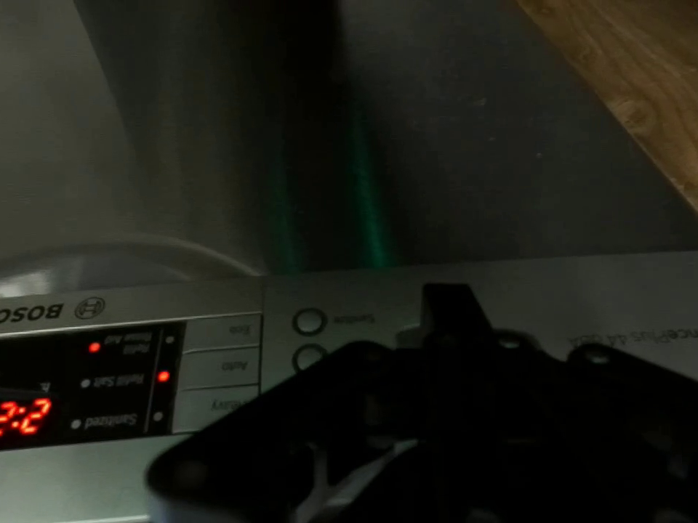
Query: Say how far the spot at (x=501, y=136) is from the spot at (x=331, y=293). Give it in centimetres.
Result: ~17.5 cm
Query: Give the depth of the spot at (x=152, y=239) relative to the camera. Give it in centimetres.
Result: Around 27.0 cm.
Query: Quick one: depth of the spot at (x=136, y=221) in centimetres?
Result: Depth: 28.2 cm.
